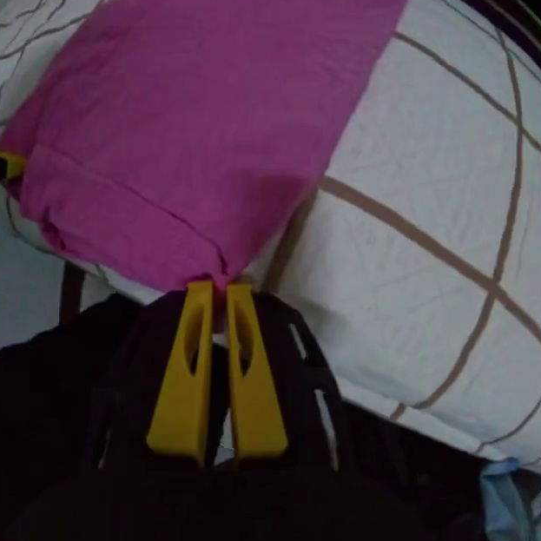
The scene depth at pixel (x=352, y=293) is 23.2 centimeters.
Seen from the camera, pixel (x=364, y=227) lies at a depth of 22.8 centimeters.
The distance separating pixel (x=418, y=187) and pixel (x=415, y=327) is roughly 13.9 centimeters.
Pixel (x=235, y=209) sits 22.2 centimeters from the camera.
From the viewpoint of this photo, pixel (x=418, y=187) is 22.0 centimeters away.
From the viewpoint of this photo, pixel (x=415, y=327) is 22.9 centimeters away.
